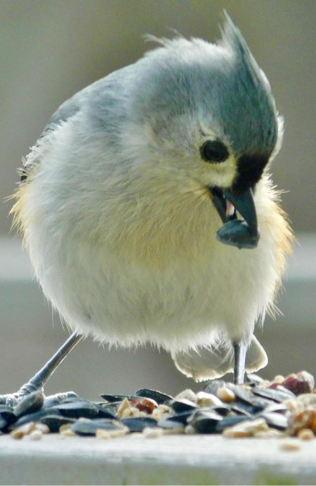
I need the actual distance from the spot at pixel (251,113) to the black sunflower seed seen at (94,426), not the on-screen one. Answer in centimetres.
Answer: 7.9 cm.
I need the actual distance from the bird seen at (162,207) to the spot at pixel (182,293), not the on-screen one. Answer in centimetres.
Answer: 2.8 cm.
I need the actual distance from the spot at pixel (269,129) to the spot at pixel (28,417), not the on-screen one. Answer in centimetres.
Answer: 8.6 cm.
